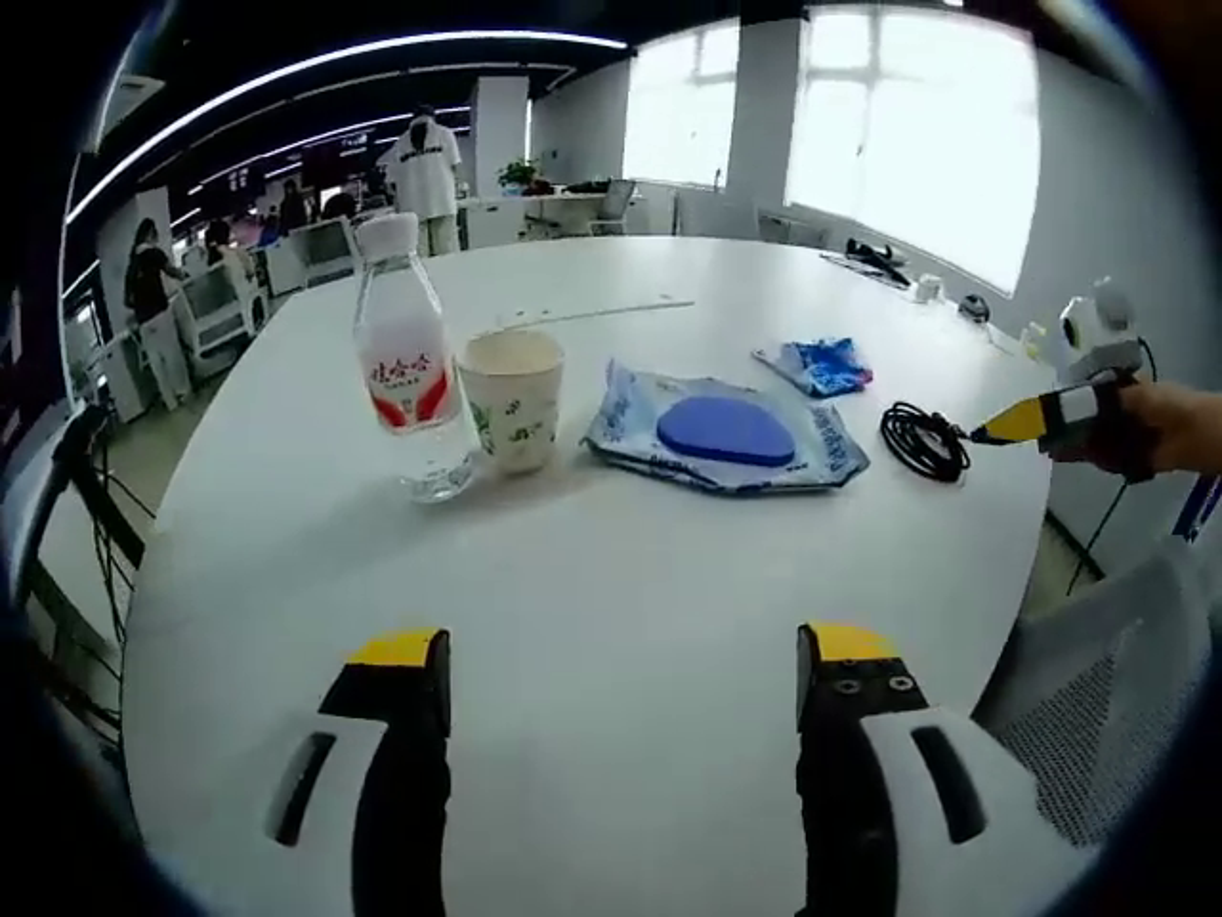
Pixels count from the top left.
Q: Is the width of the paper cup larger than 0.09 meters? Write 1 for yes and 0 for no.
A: 0
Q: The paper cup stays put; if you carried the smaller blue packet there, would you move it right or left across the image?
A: left
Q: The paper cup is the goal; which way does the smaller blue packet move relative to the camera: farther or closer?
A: closer
